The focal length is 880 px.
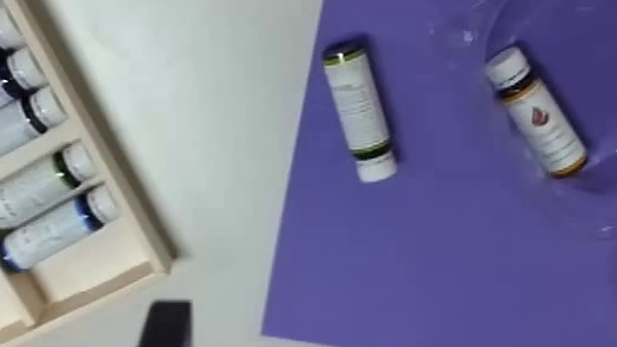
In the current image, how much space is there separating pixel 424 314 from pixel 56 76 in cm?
26.6

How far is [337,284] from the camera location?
21.59 inches

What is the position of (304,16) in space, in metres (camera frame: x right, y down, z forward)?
(-0.003, -0.088, 0.501)

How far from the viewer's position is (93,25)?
0.499 meters

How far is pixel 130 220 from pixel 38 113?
7.9cm

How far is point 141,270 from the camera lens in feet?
1.738

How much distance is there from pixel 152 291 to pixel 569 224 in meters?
0.262

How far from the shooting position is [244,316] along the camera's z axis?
0.553 meters

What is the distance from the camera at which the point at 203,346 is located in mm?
559

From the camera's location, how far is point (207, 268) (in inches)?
21.39

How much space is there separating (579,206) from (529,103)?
8.5cm

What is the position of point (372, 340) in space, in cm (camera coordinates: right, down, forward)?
(4.1, 10.8, 56.0)

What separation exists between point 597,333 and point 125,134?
322 millimetres

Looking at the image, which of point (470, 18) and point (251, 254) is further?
point (251, 254)

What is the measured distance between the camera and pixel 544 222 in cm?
54.1

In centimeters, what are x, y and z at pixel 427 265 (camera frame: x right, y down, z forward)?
(7.4, 5.8, 54.6)

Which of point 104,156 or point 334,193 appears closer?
point 104,156

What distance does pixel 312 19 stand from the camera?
502 mm

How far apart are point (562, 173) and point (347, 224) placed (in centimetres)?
12.8

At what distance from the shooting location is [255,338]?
1.832 feet
